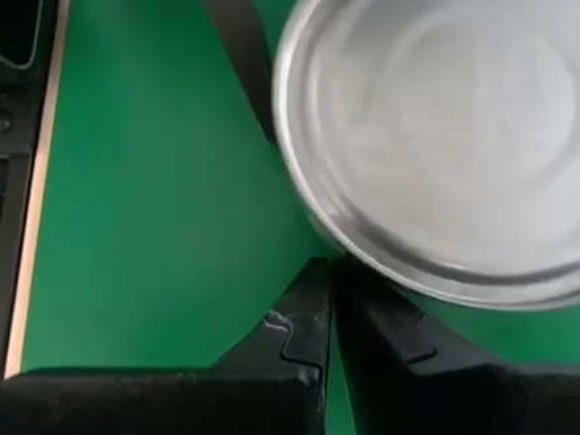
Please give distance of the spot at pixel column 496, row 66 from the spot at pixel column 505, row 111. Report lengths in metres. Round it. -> ~0.01 metres.
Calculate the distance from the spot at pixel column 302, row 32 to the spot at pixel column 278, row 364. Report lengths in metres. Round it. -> ~0.06 metres.
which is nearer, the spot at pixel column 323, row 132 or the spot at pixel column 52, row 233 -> The spot at pixel column 323, row 132.
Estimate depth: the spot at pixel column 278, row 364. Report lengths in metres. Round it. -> ~0.06 metres.
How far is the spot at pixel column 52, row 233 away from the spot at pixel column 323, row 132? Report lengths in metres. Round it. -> ~0.09 metres.
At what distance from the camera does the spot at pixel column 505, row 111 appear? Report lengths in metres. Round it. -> ~0.08 metres.
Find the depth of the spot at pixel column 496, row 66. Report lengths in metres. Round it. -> ~0.08 metres.
